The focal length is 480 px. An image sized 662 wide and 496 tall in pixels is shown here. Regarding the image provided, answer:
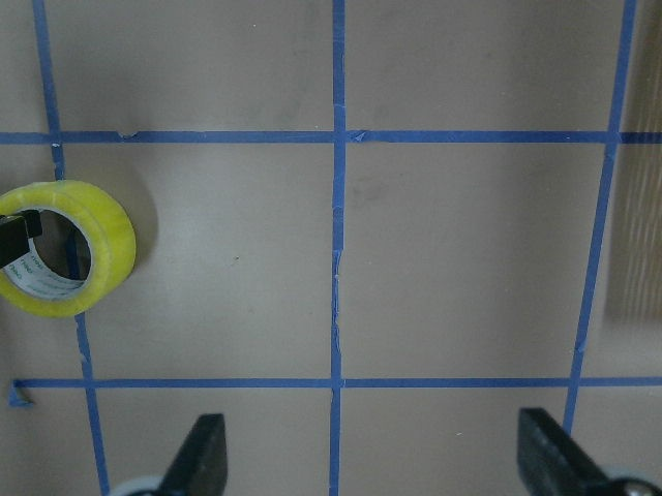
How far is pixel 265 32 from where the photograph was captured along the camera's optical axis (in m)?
0.393

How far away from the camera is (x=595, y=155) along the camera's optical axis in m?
0.422

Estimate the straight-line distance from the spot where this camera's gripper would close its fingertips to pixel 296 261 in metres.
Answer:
0.293

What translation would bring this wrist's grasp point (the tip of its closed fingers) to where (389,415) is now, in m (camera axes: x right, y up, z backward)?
(0.045, -0.114, -0.330)

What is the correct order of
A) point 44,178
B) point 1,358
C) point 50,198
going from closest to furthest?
point 50,198 < point 44,178 < point 1,358

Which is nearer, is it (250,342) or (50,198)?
(50,198)

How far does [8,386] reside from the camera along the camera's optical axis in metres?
0.478

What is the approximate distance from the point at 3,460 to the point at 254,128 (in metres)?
0.438

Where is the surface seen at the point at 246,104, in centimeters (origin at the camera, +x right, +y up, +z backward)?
(-7.3, 12.2, -40.8)

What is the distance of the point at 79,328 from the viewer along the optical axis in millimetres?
462

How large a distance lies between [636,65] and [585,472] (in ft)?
1.339

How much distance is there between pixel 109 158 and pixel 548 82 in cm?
38.3

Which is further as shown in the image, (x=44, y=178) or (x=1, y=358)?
(x=1, y=358)

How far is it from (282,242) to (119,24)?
0.224 meters

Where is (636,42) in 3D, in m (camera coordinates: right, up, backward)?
(0.253, 0.171, -0.398)

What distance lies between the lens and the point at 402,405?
487 mm

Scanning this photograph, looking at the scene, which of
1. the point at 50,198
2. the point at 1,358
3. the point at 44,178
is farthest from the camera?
the point at 1,358

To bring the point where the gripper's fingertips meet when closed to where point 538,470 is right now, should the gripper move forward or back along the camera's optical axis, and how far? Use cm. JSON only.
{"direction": "back", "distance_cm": 3.0}

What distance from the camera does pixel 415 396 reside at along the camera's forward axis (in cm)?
48.4

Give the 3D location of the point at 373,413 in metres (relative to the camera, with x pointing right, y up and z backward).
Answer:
(0.041, -0.169, -0.490)

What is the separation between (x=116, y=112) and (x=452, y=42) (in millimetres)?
288

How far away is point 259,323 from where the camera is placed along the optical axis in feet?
1.515

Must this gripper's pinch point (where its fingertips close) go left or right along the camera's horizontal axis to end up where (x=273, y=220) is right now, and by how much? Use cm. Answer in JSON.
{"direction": "left", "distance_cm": 6.6}

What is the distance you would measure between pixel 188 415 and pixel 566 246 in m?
0.403

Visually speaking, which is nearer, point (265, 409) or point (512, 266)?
point (512, 266)

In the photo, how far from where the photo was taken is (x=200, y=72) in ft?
1.315

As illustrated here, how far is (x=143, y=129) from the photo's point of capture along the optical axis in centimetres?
41.3
